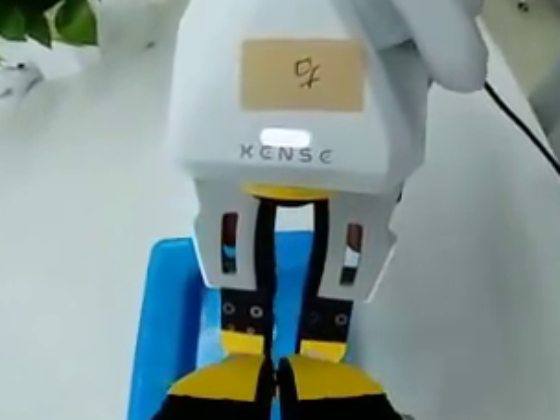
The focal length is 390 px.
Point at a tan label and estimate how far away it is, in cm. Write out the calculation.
Location: (288, 76)
Endpoints: (242, 75), (363, 75)
Apparent span = 363 − 242 = 121 px
True span ≈ 2.6 cm
Distance from the camera = focal length × true span ÷ apparent span = 390 × 2.6 ÷ 121 = 8.4 cm
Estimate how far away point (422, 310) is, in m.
0.259
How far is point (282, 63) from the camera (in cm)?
7.9
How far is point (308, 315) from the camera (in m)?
0.161
